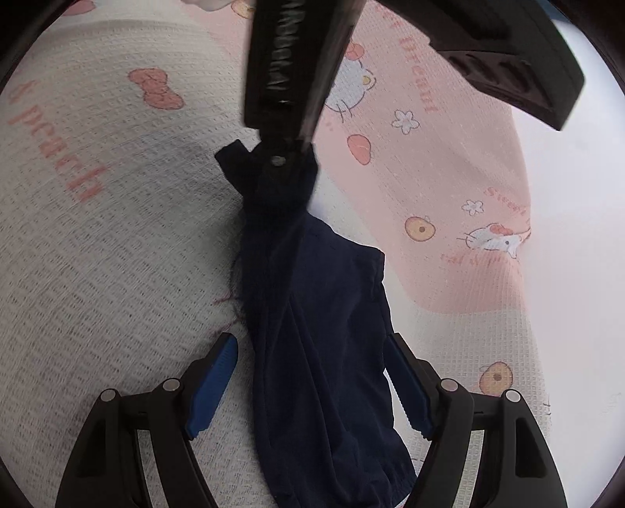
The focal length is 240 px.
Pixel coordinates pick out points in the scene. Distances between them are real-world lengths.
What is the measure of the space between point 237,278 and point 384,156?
404 mm

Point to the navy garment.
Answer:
[327,391]

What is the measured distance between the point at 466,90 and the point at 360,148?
0.24m

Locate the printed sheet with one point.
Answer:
(98,273)

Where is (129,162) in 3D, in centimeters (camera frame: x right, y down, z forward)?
(-9.4, -5.6, 9.0)

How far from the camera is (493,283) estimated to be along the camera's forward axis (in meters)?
0.36

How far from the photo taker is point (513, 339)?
267 millimetres

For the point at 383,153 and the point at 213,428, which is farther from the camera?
the point at 383,153

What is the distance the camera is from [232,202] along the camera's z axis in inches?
5.76

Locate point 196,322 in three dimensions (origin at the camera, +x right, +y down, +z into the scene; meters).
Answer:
(-0.056, 0.025, 0.106)

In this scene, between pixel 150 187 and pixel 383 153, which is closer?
pixel 150 187

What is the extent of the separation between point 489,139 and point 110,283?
532 mm

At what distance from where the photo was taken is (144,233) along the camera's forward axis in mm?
94

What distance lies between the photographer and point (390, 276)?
359 millimetres

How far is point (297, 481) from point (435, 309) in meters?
0.38

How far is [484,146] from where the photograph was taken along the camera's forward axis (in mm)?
326

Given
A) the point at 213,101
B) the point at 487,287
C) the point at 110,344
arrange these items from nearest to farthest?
the point at 110,344 < the point at 213,101 < the point at 487,287

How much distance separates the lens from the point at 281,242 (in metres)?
0.13

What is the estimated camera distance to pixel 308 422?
11.6cm
